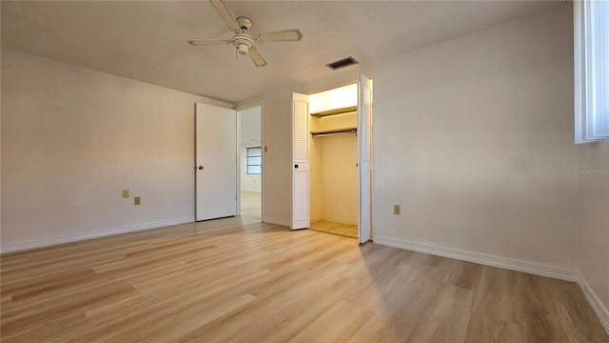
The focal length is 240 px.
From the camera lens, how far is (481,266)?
7.29 feet

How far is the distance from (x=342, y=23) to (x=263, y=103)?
235cm

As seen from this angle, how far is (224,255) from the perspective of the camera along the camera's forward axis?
251cm

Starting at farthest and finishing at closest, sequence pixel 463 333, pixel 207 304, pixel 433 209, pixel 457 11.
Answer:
pixel 433 209 > pixel 457 11 > pixel 207 304 > pixel 463 333

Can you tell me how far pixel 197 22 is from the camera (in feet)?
7.14

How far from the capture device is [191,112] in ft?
14.0

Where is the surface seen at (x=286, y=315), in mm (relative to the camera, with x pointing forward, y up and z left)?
(1454, -883, 108)

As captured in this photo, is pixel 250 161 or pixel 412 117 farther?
pixel 250 161

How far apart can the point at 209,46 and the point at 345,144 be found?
2398mm

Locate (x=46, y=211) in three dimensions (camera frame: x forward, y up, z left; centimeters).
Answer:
(285, -49, 310)

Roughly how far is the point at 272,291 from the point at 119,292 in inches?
44.1

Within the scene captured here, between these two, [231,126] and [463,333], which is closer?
[463,333]

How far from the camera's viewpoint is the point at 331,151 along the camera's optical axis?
4160mm

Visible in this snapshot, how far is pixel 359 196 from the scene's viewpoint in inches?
112

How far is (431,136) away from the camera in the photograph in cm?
259

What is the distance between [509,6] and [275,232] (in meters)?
3.44

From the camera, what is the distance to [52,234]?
289cm

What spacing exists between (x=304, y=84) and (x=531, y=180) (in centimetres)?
300

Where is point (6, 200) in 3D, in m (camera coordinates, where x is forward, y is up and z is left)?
(2.61, -0.32, 3.28)

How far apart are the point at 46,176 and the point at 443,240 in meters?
4.64

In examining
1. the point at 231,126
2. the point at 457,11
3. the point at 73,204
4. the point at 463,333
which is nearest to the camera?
the point at 463,333

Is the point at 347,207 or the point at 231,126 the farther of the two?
the point at 231,126

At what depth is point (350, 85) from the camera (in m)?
3.49
